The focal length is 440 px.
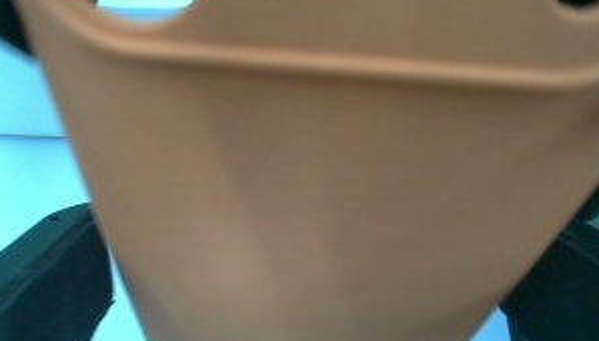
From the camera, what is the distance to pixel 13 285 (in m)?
0.059

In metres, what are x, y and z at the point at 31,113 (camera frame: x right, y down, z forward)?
(-0.144, -0.031, 0.221)

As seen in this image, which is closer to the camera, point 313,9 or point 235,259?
point 313,9

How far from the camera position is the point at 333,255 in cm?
6.9

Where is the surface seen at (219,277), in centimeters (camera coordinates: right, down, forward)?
(-1.4, 1.9, 7.5)

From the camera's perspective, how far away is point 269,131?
0.055 metres

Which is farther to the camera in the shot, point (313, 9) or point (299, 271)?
point (299, 271)

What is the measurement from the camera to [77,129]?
58mm

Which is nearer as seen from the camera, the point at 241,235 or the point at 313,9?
the point at 313,9

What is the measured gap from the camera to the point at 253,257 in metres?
0.071

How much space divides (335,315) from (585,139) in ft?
0.158

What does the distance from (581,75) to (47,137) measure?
0.866 ft

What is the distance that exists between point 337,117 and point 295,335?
51mm

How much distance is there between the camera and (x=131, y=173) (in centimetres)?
6.1

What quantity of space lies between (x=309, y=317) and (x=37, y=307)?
47mm

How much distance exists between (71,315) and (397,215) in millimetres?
59

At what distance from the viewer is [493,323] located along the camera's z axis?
0.193m

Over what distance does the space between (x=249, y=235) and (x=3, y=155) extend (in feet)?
0.773

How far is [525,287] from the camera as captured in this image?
0.084 metres

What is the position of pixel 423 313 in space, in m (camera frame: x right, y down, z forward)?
(0.022, 0.026, 0.080)

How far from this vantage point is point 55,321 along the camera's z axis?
0.068 m
